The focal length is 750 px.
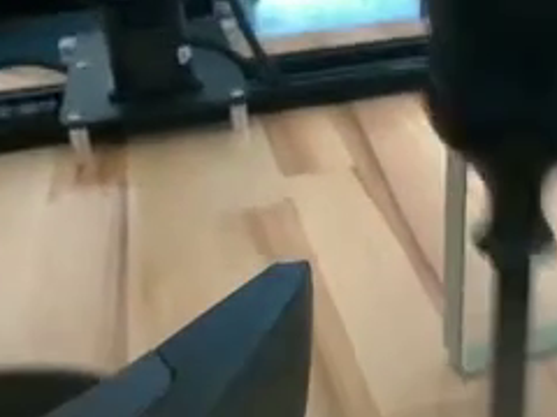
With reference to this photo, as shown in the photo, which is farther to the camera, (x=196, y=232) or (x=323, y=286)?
(x=196, y=232)

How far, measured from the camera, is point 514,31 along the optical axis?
0.077 meters

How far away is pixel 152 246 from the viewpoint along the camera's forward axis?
1.366ft

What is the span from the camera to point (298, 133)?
1.706 feet

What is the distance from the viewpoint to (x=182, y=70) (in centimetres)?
54.2

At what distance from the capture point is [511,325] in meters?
0.103

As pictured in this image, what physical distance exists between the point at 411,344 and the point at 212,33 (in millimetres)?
420

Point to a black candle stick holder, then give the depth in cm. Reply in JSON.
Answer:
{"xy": [514, 84], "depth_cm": 8.0}

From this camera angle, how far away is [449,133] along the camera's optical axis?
3.53 inches

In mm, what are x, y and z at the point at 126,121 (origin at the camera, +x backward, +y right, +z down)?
(-526, -101, -60)

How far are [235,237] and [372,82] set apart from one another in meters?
0.209

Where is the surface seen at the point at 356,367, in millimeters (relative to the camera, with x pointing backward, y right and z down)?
(-318, 33, 66)

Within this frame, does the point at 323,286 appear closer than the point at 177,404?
No

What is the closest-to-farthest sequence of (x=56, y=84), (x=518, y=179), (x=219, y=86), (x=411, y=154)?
(x=518, y=179) → (x=411, y=154) → (x=219, y=86) → (x=56, y=84)

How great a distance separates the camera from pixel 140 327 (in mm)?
357

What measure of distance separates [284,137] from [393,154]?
81 mm

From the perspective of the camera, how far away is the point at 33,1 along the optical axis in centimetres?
80.2

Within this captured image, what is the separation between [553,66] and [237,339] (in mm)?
44
